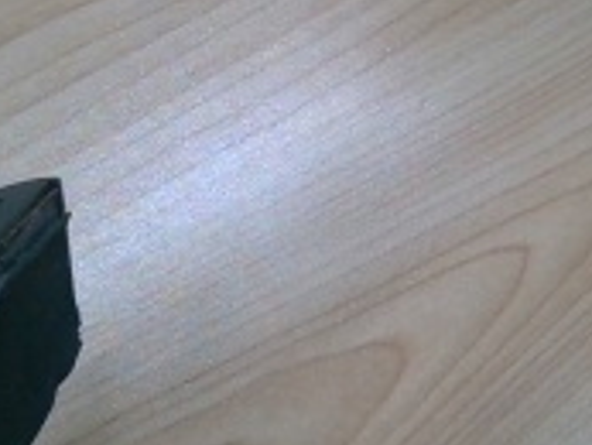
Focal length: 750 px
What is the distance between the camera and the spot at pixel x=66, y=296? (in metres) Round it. 0.10
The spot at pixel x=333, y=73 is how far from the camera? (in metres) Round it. 0.17
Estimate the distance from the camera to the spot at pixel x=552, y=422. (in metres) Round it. 0.16
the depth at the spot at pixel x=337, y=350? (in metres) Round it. 0.15
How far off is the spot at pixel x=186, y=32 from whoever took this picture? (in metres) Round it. 0.17
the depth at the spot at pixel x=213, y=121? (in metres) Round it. 0.16
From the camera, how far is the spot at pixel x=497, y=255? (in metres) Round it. 0.17
